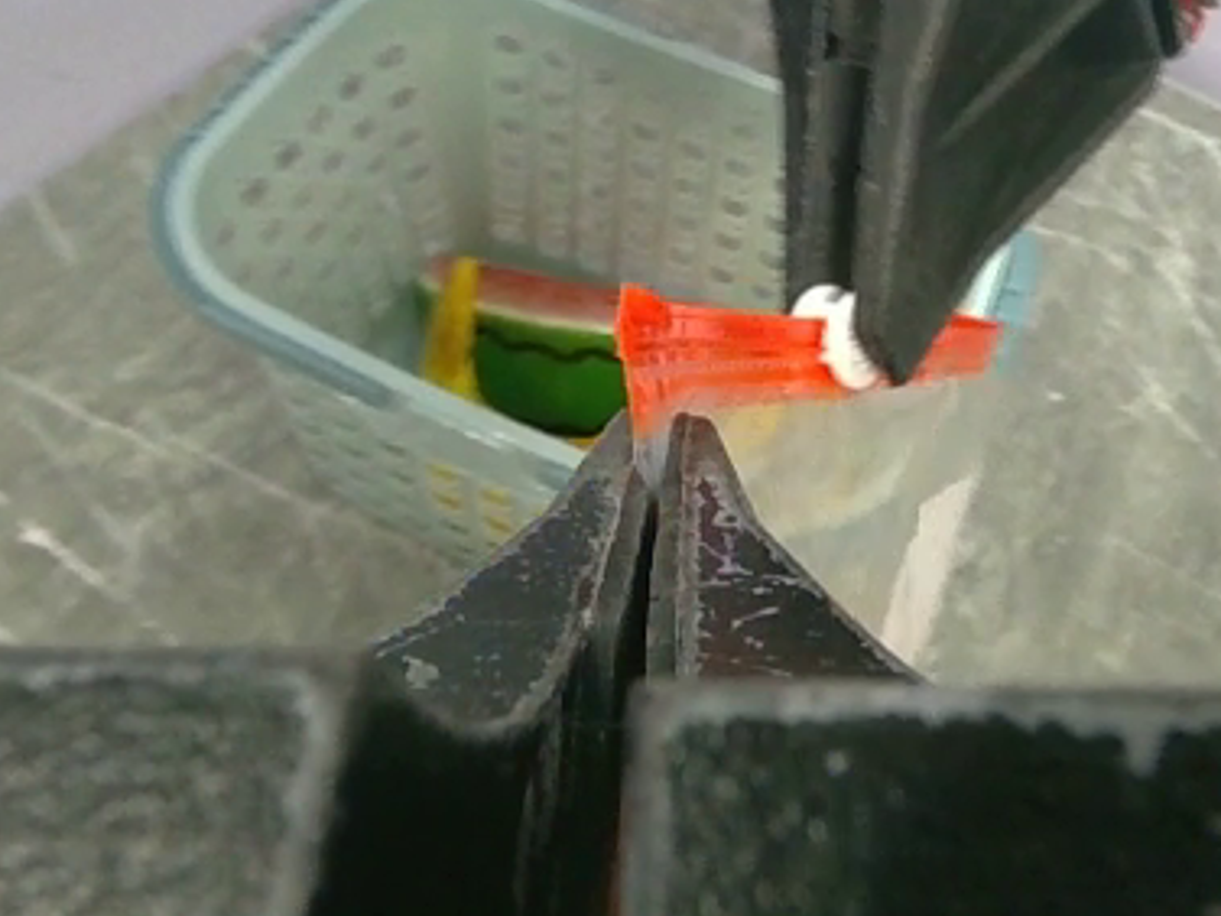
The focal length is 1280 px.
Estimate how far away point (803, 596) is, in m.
0.092
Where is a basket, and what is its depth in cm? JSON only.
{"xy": [453, 112], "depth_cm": 57.7}
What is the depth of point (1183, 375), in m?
0.651
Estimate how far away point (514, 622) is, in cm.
8.5
